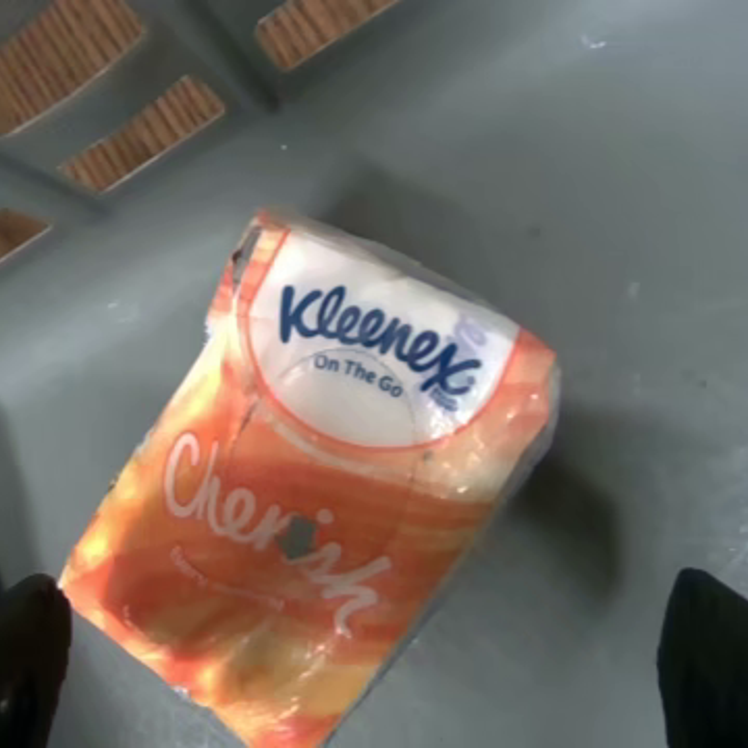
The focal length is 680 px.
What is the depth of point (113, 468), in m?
0.138
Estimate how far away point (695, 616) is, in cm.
8.1
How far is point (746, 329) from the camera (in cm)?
11.0
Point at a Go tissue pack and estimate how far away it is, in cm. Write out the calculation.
Pixel: (348, 437)
Opposite edges: (187, 693), (433, 276)
Size in the image = sqrt((433 - 187)**2 + (693 - 276)**2) = 484 px
Physical size ~ 6.8 cm
Distance = focal length * physical size / size in the image = 680 * 6.8 / 484 = 9.6 cm
